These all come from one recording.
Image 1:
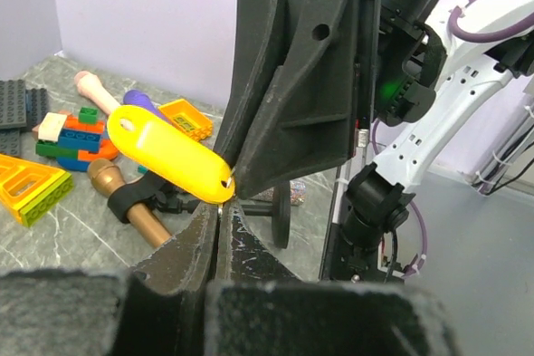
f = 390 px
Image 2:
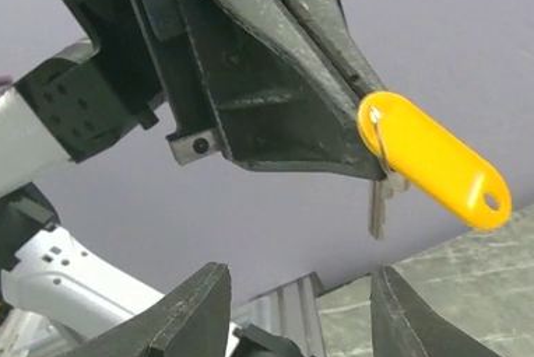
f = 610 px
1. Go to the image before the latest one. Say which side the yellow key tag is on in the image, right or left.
Left.
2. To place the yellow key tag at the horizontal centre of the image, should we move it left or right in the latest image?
Left.
